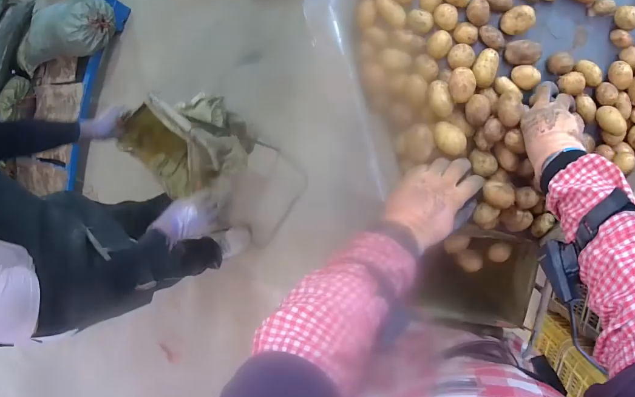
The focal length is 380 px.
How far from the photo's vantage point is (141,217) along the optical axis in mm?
1105

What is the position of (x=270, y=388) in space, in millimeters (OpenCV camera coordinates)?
(-42, 145, 262)

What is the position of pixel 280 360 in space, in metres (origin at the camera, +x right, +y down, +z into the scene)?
(-0.034, 0.130, 0.284)

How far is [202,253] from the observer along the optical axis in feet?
3.99

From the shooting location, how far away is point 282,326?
31.6cm

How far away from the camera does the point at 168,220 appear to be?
72.7cm

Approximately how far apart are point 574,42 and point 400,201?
1.199ft

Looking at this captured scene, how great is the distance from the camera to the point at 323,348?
0.979 feet

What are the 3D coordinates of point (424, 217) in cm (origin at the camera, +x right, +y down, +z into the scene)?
(13.6, 2.4, 46.3)

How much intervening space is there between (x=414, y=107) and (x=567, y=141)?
0.695ft

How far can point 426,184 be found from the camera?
18.41 inches

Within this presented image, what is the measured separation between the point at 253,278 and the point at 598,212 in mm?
1395

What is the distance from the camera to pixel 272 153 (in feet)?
4.73

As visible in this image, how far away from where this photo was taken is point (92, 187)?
1667 mm

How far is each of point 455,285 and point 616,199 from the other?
0.65 metres

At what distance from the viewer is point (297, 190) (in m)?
1.50
